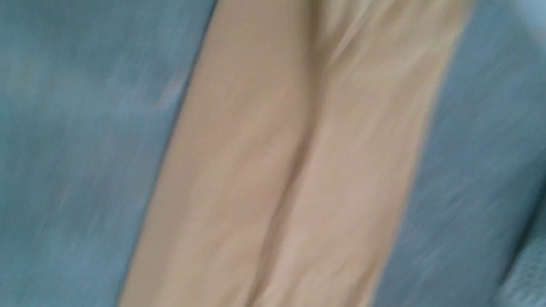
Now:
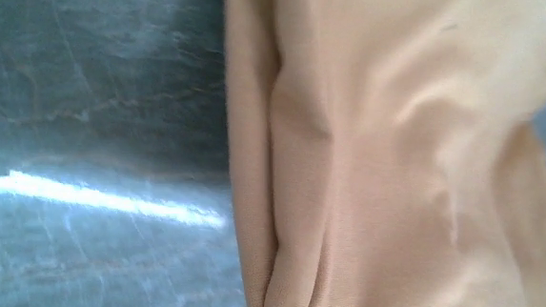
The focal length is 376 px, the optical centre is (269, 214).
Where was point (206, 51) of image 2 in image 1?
out of view
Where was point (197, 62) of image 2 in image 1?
out of view
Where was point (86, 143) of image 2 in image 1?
out of view
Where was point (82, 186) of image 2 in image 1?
out of view
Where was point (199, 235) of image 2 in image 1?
out of view
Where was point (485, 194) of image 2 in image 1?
out of view
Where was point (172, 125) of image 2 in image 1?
out of view
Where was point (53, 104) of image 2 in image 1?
out of view
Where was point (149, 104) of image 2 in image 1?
out of view
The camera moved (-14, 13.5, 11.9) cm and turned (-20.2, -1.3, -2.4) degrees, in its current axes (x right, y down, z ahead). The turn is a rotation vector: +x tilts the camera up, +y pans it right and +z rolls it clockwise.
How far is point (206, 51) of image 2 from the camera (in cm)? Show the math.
In image 1: out of view, so can't triangulate
Depth ≈ 12.8 cm
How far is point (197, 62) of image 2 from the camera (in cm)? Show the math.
In image 1: out of view, so can't triangulate
Depth ≈ 12.9 cm
